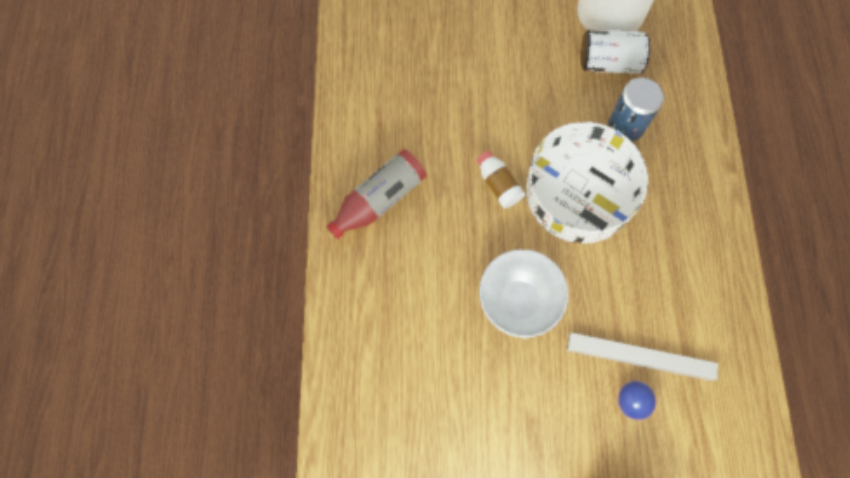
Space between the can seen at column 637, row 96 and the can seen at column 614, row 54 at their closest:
6 cm
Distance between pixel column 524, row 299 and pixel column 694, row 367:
28 cm
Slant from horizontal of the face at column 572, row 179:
0°
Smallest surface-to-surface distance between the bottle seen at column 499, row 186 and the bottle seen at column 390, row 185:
9 cm
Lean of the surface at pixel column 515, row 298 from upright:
90°
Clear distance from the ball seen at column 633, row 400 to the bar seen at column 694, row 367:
3 cm
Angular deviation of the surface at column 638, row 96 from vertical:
89°
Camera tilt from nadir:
16°
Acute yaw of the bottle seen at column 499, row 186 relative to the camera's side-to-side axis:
59°
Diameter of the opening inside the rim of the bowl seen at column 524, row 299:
13 cm
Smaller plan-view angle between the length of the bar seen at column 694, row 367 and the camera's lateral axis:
12°
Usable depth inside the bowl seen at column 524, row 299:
6 cm
